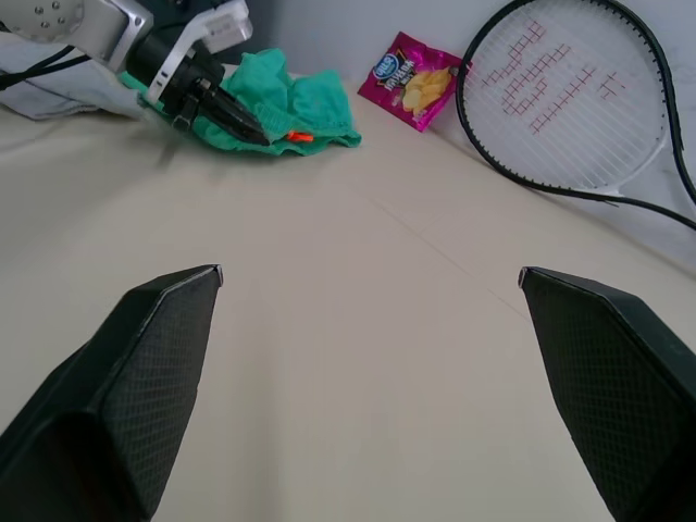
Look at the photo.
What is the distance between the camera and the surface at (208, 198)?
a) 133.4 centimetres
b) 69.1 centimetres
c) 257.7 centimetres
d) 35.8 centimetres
d
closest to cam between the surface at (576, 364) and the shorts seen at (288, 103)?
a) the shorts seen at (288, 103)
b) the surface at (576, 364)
b
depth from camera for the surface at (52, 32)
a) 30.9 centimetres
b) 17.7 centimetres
a
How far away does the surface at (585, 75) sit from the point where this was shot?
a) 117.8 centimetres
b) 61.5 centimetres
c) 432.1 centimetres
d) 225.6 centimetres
b
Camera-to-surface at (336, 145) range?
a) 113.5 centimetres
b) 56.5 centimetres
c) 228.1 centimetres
b
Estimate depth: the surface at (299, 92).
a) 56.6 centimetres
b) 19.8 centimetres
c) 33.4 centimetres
a
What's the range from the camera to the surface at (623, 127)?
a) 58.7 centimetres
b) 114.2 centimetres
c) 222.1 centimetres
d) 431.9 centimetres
a
